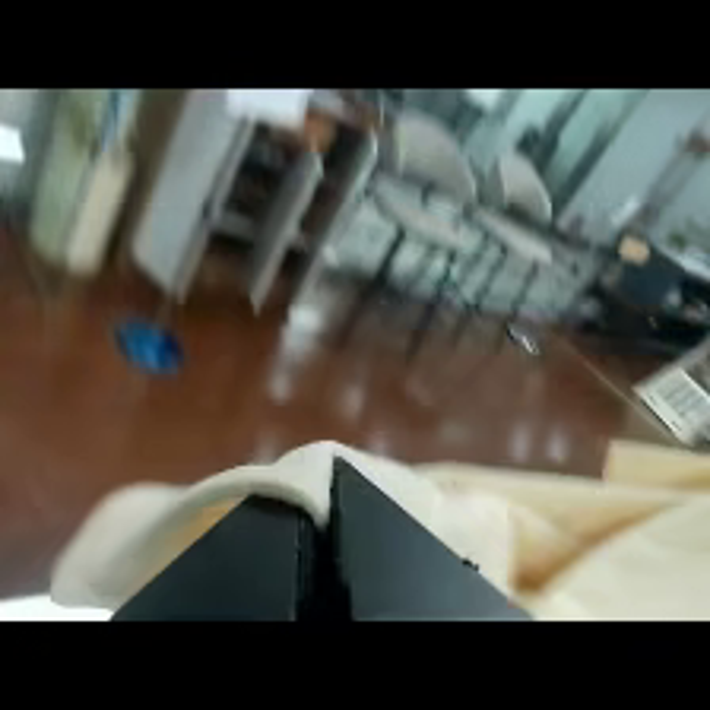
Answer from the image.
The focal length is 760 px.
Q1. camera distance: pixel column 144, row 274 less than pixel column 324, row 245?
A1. Yes.

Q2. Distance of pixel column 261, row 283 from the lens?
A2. 287 centimeters.

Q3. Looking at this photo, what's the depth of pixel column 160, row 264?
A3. 252 centimeters.

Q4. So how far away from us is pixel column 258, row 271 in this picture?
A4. 285 centimeters.

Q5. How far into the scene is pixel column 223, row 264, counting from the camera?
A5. 288 centimeters.

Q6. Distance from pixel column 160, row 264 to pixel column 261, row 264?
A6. 45 centimeters.

